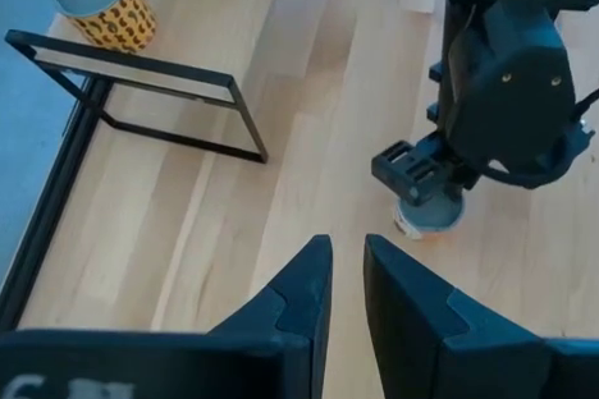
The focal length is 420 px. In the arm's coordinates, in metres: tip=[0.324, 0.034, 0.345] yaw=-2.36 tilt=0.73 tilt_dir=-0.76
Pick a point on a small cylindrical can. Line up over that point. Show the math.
Small cylindrical can: at (100, 3)
Spot straight below the gripper: (328, 324)
Gap right in the image ~ -0.175 m
Gap up in the image ~ 0.227 m
Image right, in the arm's axes = (cos(yaw), sin(yaw)) = (cos(-2.36), sin(-2.36)) = (-0.710, -0.704)
Image up, in the arm's axes = (-sin(yaw), cos(yaw)) = (0.704, -0.710)
Move = gap right * image right + gap up * image up = -0.175 * (-0.710, -0.704) + 0.227 * (0.704, -0.710) = (0.284, -0.038) m
New position = tip + move = (0.324, 0.034) + (0.284, -0.038) = (0.608, -0.004) m
Distance to move = sqrt(0.284**2 + (-0.038)**2) = 0.287 m
Lined up before moving (within 0.02 m)? 0.287 >= 0.02, so no
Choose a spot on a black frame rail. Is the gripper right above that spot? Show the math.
Black frame rail: at (26, 41)
Spot straight below the gripper: (328, 324)
Gap right in the image ~ -0.251 m
Gap up in the image ~ 0.217 m
Image right, in the arm's axes = (cos(yaw), sin(yaw)) = (cos(-2.36), sin(-2.36)) = (-0.710, -0.704)
Image up, in the arm's axes = (-sin(yaw), cos(yaw)) = (0.704, -0.710)
Move = gap right * image right + gap up * image up = -0.251 * (-0.710, -0.704) + 0.217 * (0.704, -0.710) = (0.331, 0.023) m
New position = tip + move = (0.324, 0.034) + (0.331, 0.023) = (0.655, 0.057) m
Distance to move = sqrt(0.331**2 + 0.023**2) = 0.332 m
Lined up (within 0.02 m)? 0.332 >= 0.02, so no
